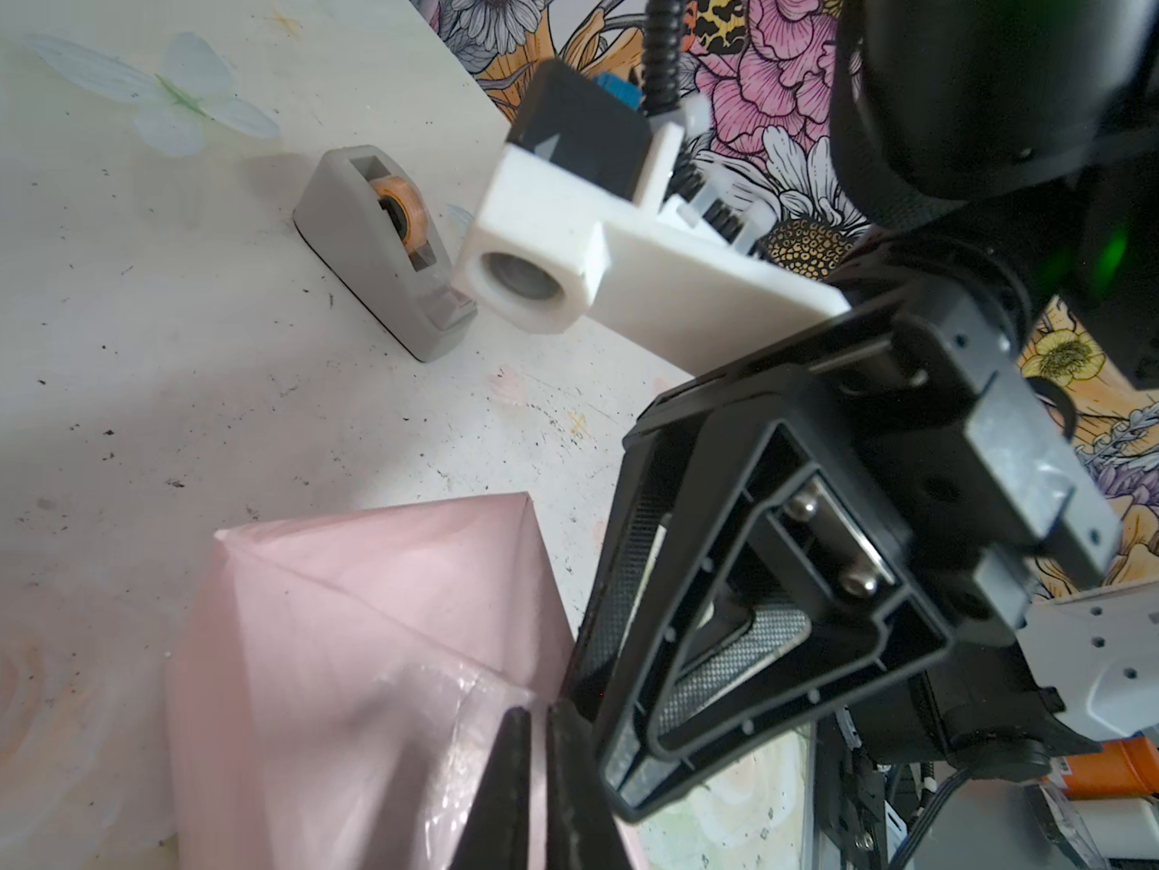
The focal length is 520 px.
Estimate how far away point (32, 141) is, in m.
0.24
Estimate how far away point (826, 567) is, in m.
0.12
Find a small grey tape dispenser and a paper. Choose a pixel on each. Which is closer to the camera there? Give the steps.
Small grey tape dispenser: at (382, 246), depth ≈ 29.9 cm
Paper: at (343, 675), depth ≈ 10.0 cm
Depths: 10.0 < 29.9
Closer to the camera: paper
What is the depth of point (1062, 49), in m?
0.10
